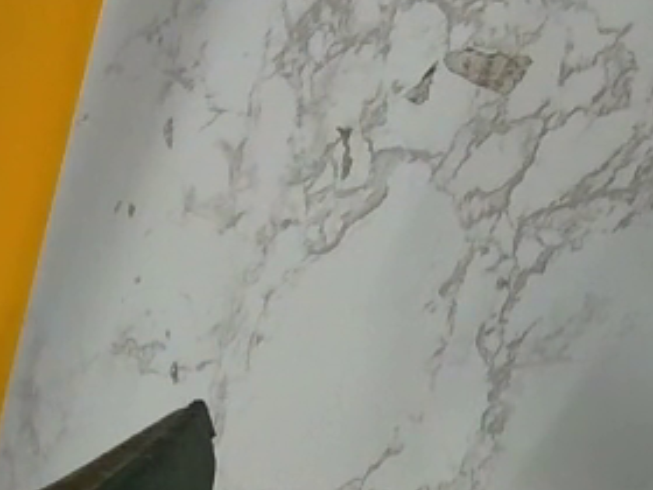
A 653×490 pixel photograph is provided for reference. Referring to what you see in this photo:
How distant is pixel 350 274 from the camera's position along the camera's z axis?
0.231m

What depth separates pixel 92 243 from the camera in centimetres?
36.1

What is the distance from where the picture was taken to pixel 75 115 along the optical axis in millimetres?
391

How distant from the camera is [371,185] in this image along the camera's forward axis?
229mm

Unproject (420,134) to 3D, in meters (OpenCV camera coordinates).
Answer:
(0.023, -0.026, 0.217)

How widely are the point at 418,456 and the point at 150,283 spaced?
14.4 cm

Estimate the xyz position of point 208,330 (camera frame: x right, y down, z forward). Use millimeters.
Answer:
(-34, 26, 282)

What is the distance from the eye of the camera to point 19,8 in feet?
1.473

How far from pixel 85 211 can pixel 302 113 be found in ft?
0.470

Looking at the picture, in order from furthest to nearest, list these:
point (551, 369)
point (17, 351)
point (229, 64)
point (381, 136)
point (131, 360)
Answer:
1. point (17, 351)
2. point (131, 360)
3. point (229, 64)
4. point (381, 136)
5. point (551, 369)

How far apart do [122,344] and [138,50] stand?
0.108 meters

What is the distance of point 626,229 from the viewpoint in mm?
165

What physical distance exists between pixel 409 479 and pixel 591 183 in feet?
0.256

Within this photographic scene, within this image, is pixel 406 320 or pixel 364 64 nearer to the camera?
pixel 406 320

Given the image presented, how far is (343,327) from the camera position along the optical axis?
229mm

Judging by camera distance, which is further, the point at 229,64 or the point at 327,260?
the point at 229,64

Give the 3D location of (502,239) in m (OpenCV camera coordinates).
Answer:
(0.037, -0.001, 0.191)

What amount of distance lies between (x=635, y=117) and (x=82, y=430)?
0.248m

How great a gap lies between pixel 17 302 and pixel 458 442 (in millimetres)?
274

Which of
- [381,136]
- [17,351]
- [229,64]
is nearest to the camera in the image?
[381,136]

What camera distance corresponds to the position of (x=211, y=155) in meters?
0.297

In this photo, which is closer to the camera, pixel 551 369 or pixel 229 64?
pixel 551 369

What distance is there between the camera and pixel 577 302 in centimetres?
17.2
